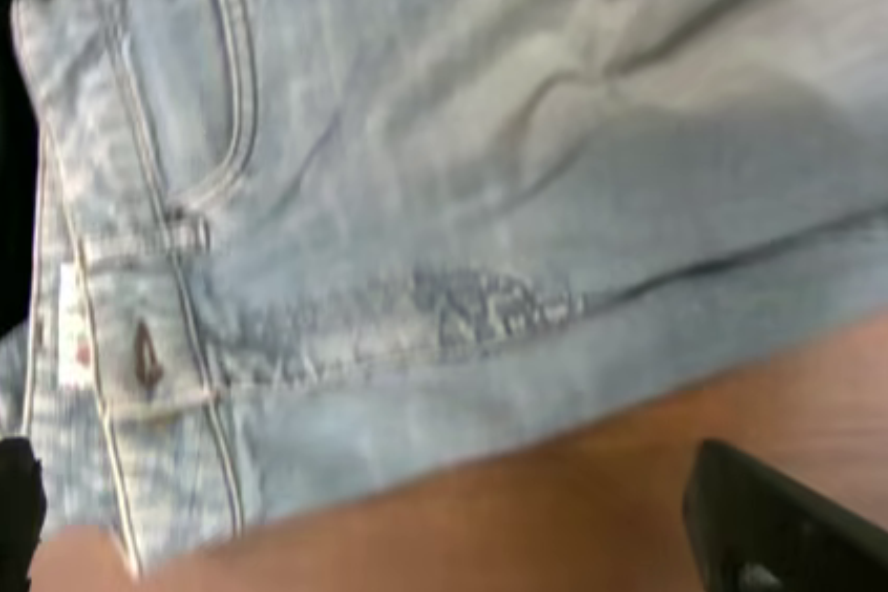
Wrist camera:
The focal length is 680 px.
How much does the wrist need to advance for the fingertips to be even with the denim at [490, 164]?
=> 0.197 m forward.
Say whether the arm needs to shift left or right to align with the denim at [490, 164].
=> Right.
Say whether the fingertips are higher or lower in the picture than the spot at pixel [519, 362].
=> Lower.
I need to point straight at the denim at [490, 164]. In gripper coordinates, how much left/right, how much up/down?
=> 0.051 m right, 0.027 m down.
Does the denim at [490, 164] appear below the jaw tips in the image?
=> No.
